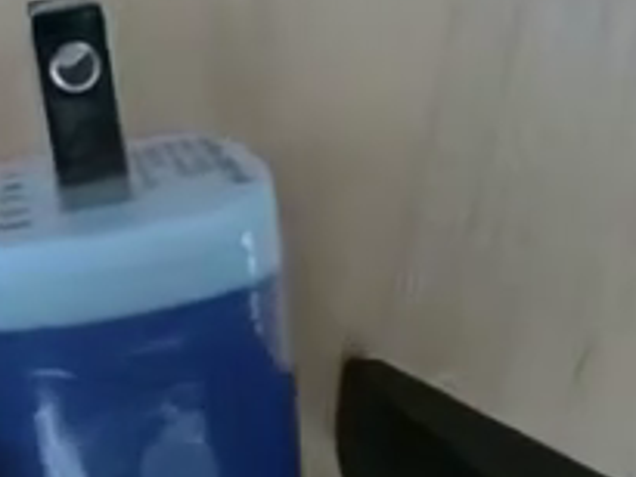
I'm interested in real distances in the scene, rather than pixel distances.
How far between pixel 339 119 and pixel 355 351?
25 mm

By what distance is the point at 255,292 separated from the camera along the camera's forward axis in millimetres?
78

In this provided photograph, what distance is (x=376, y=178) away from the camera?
10.6 centimetres

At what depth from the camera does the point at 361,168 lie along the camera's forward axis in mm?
106

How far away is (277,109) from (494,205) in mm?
24

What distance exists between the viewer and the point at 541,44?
10.5 centimetres

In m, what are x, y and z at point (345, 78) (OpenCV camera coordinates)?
(0.002, -0.016, 0.103)

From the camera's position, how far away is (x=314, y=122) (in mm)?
104

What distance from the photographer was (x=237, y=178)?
0.257 ft

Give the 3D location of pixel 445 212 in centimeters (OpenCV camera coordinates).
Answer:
(1.2, -0.3, 10.9)

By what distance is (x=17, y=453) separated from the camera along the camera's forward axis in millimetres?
76

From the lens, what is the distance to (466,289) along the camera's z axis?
112 mm

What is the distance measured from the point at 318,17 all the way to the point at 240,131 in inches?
0.53

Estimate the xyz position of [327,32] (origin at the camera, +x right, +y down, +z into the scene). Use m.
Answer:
(0.001, -0.020, 0.101)

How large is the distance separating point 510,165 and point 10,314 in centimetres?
5.6

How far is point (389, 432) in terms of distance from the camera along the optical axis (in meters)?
0.097
